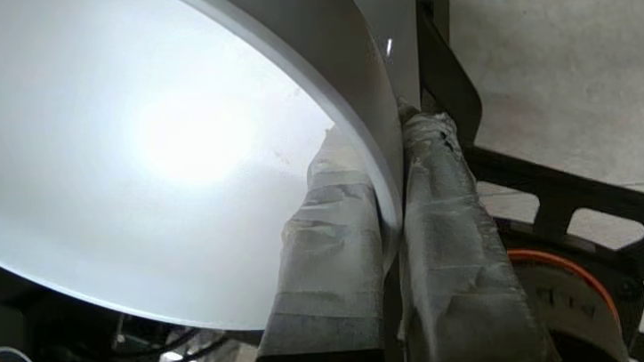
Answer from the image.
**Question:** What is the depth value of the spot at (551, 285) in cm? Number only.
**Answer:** 27.1

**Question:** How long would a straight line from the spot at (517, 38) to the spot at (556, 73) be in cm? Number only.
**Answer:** 6.5

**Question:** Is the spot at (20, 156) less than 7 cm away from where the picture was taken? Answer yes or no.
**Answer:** no

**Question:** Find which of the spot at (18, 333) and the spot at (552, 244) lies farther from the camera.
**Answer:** spot at (18, 333)

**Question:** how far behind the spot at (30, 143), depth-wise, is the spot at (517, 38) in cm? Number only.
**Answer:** 52.8

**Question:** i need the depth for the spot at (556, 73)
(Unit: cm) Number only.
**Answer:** 69.0

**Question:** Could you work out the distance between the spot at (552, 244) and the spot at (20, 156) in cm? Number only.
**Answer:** 25.4

